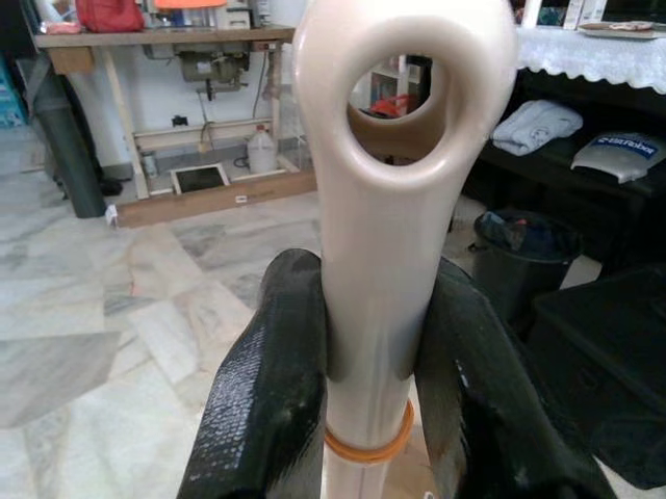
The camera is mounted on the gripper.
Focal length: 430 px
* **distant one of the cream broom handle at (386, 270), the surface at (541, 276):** surface at (541, 276)
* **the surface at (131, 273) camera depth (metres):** 1.385
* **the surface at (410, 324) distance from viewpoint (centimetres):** 7.7
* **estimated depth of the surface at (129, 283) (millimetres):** 1346
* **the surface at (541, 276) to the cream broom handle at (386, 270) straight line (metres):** 1.075
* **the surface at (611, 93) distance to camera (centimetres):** 105.5
